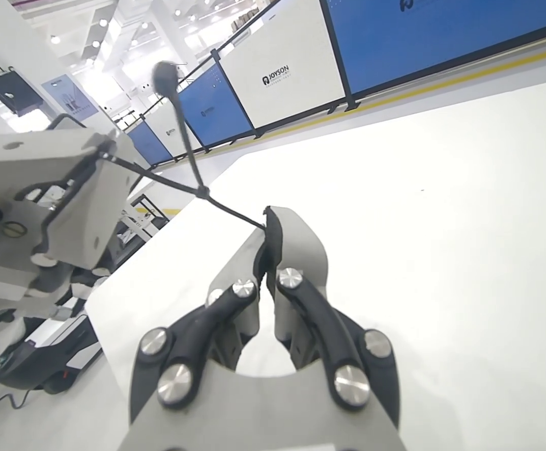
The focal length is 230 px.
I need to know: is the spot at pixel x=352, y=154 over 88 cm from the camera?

no

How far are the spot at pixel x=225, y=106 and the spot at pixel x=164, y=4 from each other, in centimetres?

314

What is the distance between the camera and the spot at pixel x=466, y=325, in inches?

6

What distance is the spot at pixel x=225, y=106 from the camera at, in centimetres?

288

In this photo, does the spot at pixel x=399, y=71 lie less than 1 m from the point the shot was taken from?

no

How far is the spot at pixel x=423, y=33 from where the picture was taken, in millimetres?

1359

